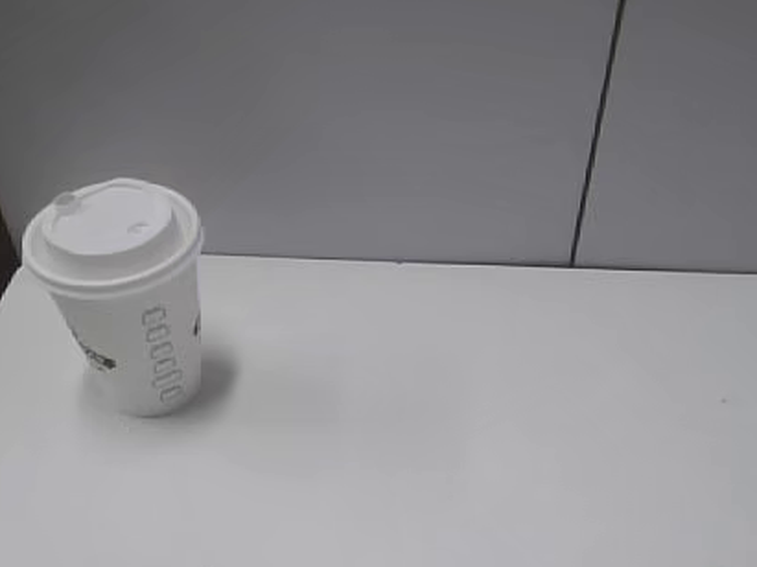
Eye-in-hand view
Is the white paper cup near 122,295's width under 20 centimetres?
yes

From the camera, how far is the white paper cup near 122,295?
about 44.3 centimetres

